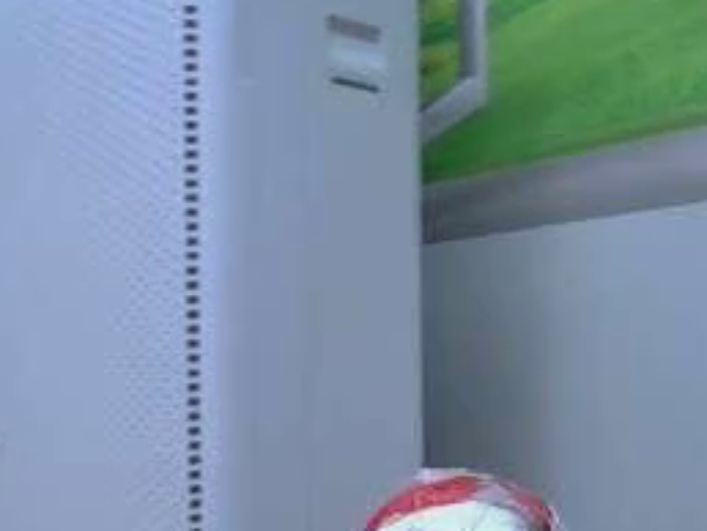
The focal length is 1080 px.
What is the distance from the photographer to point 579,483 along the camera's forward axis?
4.225 ft

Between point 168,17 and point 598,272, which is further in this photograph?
point 598,272

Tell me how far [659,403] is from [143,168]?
2.046 feet

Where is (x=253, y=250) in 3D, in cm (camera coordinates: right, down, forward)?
(-9.4, -1.2, 104.0)

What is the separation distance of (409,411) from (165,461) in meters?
0.27

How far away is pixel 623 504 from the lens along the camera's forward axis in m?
1.24

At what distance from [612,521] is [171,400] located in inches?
21.87

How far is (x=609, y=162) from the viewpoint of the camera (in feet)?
4.23

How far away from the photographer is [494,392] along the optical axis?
4.630 ft

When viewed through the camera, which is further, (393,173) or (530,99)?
(530,99)

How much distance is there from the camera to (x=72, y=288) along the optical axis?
3.999 ft

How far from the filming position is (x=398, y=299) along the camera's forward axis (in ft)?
3.82

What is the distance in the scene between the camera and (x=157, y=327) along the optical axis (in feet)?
3.50

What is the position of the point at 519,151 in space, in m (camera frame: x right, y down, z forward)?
(0.217, -0.144, 1.405)

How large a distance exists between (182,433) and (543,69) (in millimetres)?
677

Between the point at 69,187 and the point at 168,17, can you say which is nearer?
the point at 168,17

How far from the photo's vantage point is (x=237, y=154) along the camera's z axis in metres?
1.04

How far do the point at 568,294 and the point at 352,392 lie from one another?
1.179ft

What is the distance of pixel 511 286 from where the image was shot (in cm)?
140.2

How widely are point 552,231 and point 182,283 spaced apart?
52.5 centimetres

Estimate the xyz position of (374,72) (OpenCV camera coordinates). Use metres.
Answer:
(0.024, -0.201, 1.165)
